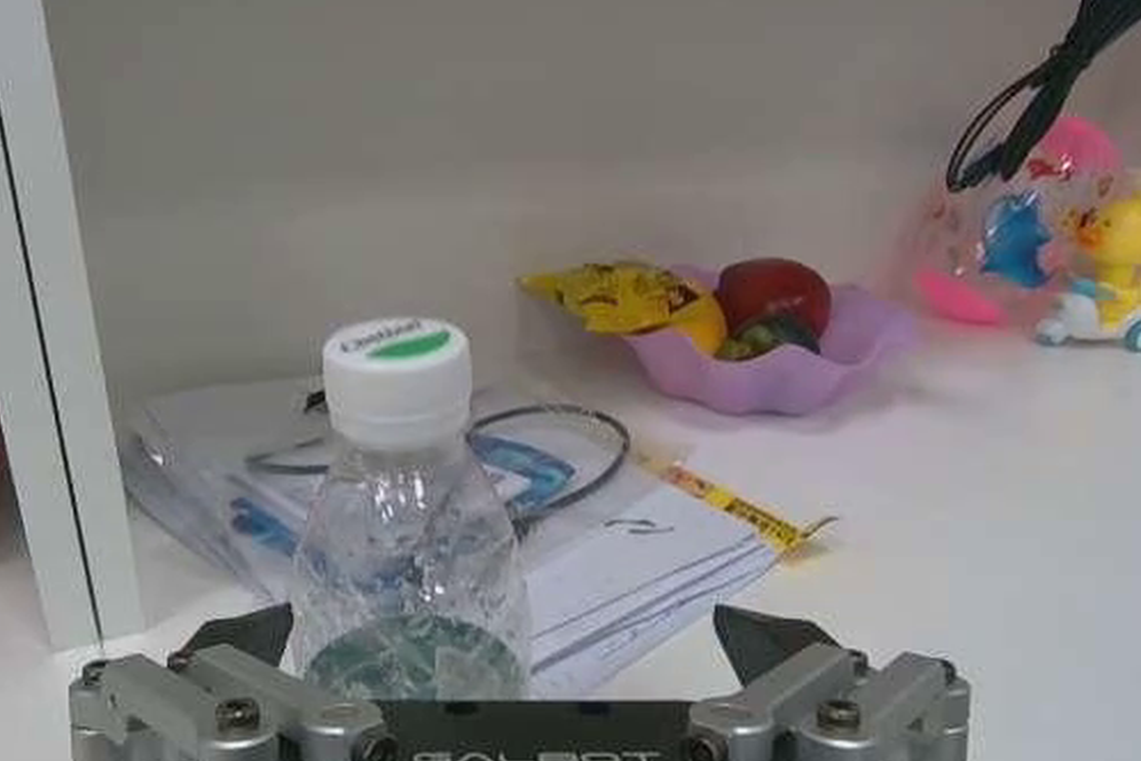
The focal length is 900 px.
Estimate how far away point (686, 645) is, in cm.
35.9
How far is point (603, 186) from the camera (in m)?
0.649
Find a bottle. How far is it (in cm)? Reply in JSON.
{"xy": [408, 537], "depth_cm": 21.0}
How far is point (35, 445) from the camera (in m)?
0.323
